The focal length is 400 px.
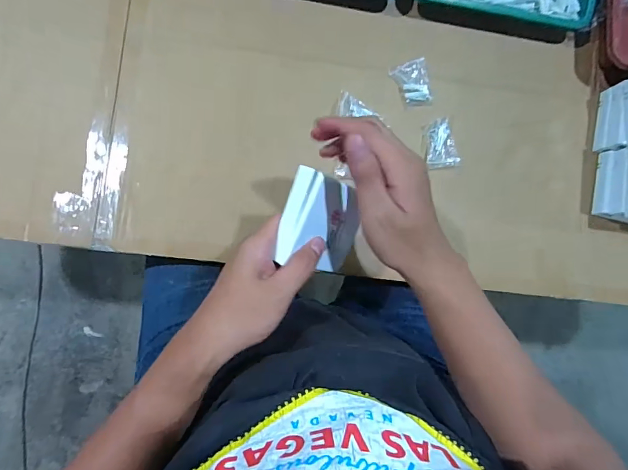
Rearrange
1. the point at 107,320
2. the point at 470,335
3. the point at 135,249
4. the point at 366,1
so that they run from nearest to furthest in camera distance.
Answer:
the point at 470,335, the point at 135,249, the point at 366,1, the point at 107,320

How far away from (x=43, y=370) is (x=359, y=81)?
1.17 m

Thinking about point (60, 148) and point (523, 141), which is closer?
point (60, 148)

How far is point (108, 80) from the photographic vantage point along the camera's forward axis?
480mm

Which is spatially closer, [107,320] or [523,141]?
[523,141]

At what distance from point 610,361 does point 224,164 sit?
1.62m

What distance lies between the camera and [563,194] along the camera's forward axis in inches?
20.54

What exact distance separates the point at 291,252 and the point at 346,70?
0.30 meters

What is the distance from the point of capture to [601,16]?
0.51m

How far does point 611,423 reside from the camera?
1.54 meters

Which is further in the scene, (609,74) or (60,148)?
(609,74)

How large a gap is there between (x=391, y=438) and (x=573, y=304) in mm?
1125

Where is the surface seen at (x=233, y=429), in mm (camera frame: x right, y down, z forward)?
(-63, 153, 316)

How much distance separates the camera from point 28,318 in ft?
3.69

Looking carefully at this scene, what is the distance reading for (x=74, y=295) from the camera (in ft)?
3.69

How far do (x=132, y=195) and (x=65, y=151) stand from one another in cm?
9.4

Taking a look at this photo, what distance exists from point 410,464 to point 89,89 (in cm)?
51.4

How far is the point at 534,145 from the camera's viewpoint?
519 mm

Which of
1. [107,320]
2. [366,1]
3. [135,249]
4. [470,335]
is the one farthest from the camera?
[107,320]

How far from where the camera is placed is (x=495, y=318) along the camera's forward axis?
0.34 m

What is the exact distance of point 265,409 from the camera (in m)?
0.32

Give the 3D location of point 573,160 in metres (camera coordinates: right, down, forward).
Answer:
(0.337, -0.097, 0.520)

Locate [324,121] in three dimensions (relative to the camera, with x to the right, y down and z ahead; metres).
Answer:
(0.009, -0.094, 0.331)
